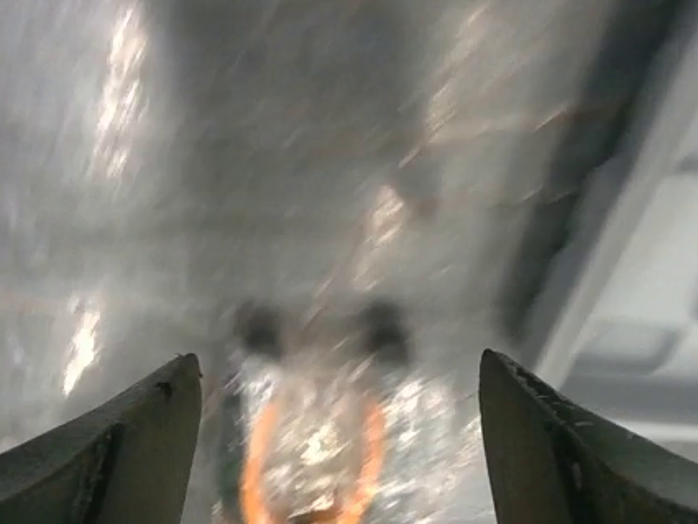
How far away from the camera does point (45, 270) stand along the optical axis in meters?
0.17

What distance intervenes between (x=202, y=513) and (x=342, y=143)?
0.15m

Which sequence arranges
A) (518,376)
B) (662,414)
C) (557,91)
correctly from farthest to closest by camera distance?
(662,414) → (557,91) → (518,376)

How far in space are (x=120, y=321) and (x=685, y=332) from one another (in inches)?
6.86

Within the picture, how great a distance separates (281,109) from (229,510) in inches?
5.60

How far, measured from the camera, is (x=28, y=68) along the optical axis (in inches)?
5.61

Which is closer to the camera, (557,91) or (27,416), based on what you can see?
(557,91)

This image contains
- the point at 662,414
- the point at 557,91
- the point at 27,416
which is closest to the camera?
the point at 557,91

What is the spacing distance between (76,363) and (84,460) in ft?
0.37

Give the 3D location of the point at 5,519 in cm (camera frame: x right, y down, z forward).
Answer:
(-3.5, 2.6, 6.3)

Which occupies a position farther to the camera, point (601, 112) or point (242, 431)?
point (242, 431)

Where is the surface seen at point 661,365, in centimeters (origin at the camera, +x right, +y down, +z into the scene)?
(10.4, 3.4, 21.2)

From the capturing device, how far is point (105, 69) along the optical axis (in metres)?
0.14

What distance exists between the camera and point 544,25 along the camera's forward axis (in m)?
0.15

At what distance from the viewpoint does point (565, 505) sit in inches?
3.54

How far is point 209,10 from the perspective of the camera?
0.14 metres

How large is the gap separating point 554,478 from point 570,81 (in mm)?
99

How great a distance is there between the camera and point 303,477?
20.4cm

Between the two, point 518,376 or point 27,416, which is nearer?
point 518,376

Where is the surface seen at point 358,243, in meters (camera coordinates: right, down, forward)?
(0.003, -0.005, 0.175)

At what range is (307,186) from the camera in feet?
0.54

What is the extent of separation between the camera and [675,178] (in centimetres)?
17.3

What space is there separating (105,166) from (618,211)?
0.13m
